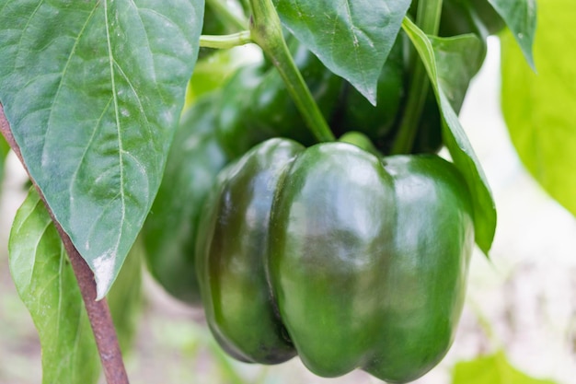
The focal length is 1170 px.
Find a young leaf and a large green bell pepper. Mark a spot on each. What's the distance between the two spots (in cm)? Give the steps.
Young leaf: at (455, 130), depth ≈ 34.6 cm
Large green bell pepper: at (335, 258), depth ≈ 35.8 cm
Gap in the image plane ≈ 5.2 cm
Depth gap = 35.8 − 34.6 = 1.2 cm
Distance = √(gap in the image plane² + depth gap²) = √(5.2² + 1.2²) = 5.3 cm
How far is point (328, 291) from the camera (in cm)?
36.0
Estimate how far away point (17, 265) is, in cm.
34.3
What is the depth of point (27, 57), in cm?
32.0
